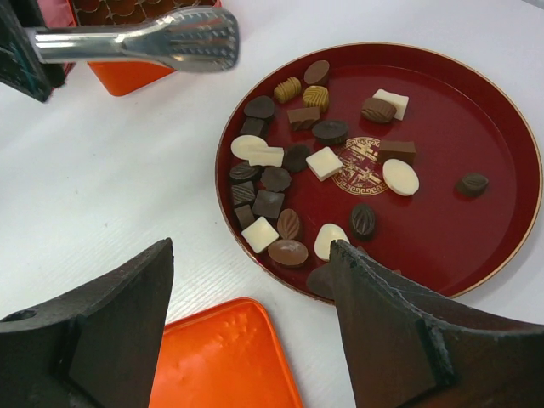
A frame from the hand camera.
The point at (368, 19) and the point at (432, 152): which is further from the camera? The point at (368, 19)
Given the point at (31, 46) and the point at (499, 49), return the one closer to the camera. The point at (31, 46)
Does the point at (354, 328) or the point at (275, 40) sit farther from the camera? The point at (275, 40)
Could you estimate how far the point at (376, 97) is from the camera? About 39.6 cm
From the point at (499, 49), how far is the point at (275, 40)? About 26.4 cm
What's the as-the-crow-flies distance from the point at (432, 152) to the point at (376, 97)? About 8.2 cm
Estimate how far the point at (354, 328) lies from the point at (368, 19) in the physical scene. About 47.2 cm
